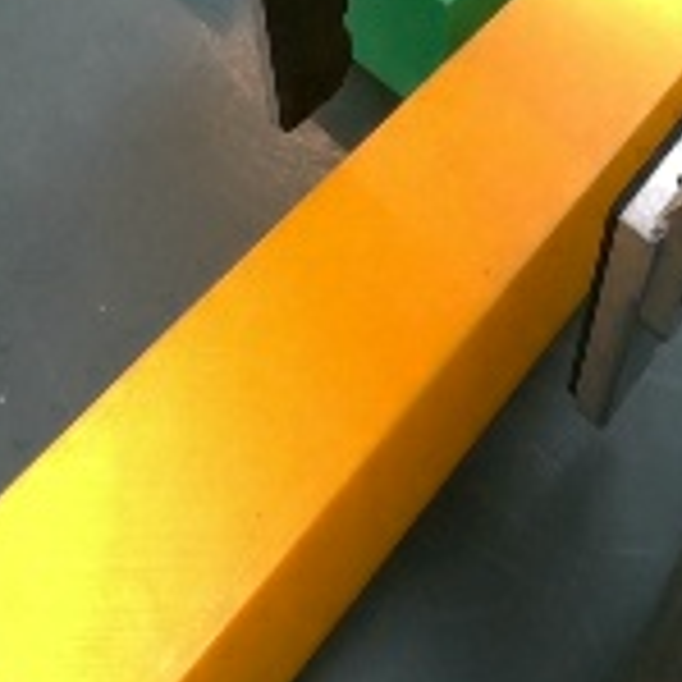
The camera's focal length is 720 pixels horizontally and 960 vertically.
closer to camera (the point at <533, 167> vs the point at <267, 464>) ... the point at <267, 464>
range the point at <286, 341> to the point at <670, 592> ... 3 inches
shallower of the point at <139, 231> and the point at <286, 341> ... the point at <286, 341>
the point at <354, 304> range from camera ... 5 inches
